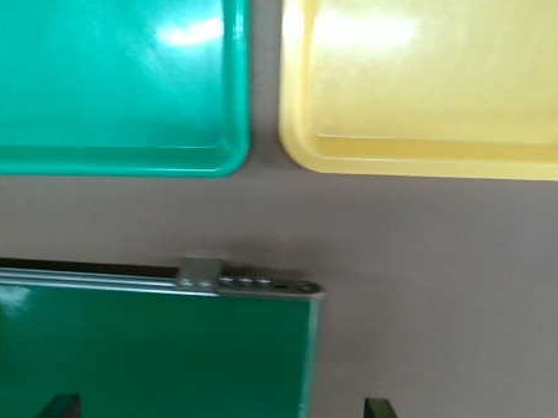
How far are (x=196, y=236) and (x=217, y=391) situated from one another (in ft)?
0.430

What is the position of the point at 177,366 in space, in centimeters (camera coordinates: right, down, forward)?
(-8.1, 12.6, 37.6)

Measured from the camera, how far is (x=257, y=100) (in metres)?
0.390

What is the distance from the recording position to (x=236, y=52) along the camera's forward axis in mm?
362

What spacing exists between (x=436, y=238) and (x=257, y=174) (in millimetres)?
164

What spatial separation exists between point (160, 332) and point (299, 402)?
0.129 metres

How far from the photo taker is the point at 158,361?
37.5cm

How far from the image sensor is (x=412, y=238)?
42.0cm

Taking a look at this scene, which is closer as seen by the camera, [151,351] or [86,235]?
[151,351]

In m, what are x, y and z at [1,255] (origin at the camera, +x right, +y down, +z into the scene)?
(-0.253, 0.042, 0.425)

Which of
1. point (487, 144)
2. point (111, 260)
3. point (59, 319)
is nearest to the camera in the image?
point (59, 319)

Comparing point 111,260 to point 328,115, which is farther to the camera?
point 111,260

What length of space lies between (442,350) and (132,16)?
15.47 inches

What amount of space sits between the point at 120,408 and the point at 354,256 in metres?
0.236

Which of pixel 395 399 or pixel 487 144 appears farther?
pixel 395 399

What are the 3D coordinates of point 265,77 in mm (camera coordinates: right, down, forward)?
(-11, -103, 386)

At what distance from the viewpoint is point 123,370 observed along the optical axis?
0.376 meters

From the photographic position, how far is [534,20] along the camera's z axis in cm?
37.5

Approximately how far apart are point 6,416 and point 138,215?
203 millimetres

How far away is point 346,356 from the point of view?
0.450 metres

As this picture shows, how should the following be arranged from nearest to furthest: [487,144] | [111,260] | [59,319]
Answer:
[59,319]
[487,144]
[111,260]

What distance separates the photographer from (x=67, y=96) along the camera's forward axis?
38.9 centimetres

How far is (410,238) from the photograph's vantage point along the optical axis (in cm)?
42.0
